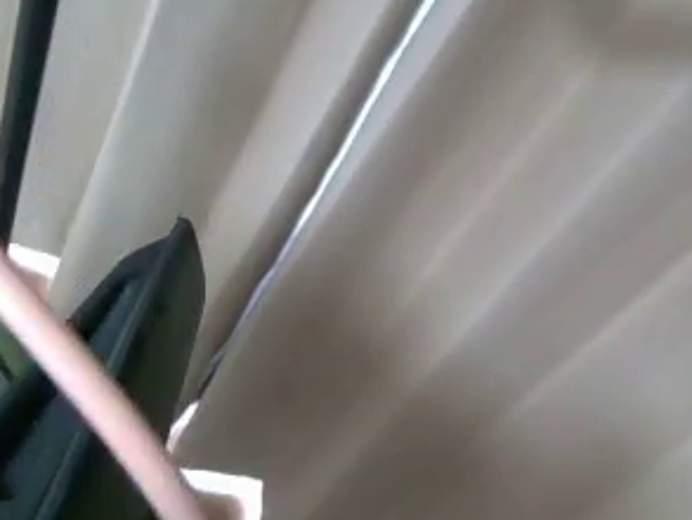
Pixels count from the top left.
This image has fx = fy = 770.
Camera distance of the spot at pixel x=185, y=180? Tell me briefly. About 83.5 cm.
What distance separates the spot at pixel x=461, y=171 from the spot at pixel x=650, y=192? Tell me briefly. Roughly 15.3 cm in a straight line.
Distance of the spot at pixel x=518, y=79 relative to the spot at pixel x=579, y=419? Tell me briefly. About 30.1 cm, straight-line.
At what distance from the camera does the spot at pixel x=579, y=419 appear? Answer in a sentence. The spot at pixel x=579, y=419 sits about 64.3 cm away.
Are the camera and the spot at pixel x=534, y=303 separated by more than 100 cm? no
Depth estimate for the spot at pixel x=518, y=79, please. Tell me briefly. Somewhere near 52.4 cm.
Is the spot at pixel x=650, y=192 in front of the spot at pixel x=461, y=171, as seen from the camera? yes
